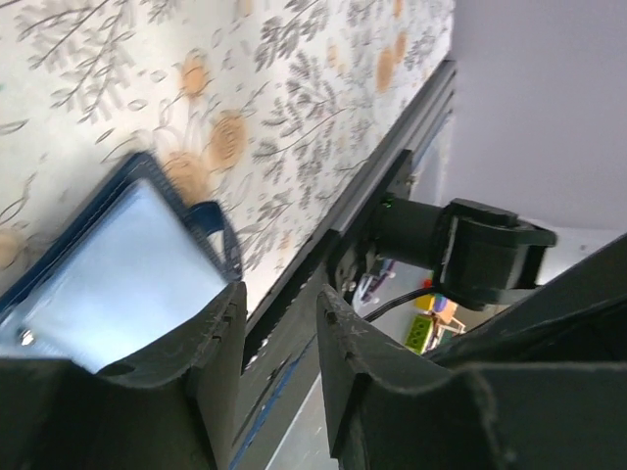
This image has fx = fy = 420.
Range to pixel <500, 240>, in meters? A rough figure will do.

About 0.35m

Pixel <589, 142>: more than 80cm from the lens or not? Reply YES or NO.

NO

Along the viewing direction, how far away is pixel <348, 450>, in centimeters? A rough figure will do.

About 7cm

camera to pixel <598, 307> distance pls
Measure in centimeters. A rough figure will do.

About 15cm

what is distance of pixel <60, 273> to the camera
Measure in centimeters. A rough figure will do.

About 13cm

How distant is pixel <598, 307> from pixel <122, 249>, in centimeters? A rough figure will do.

About 17cm

